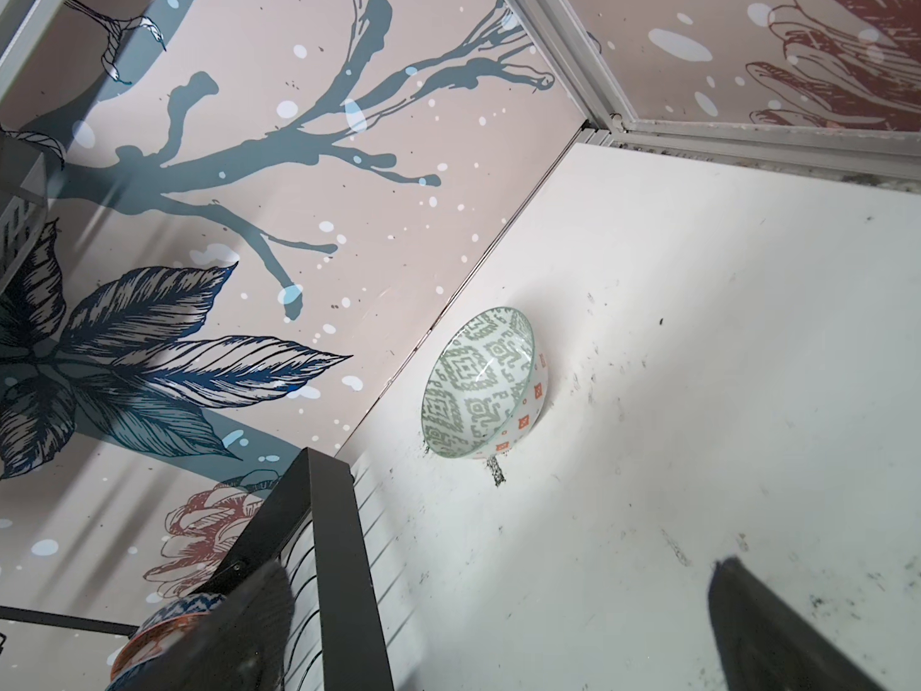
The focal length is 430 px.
whats the distance gripper tips -> the grey-green bowl at column 481, row 386
Give it in cm. Answer in JSON.
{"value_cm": 28.5}

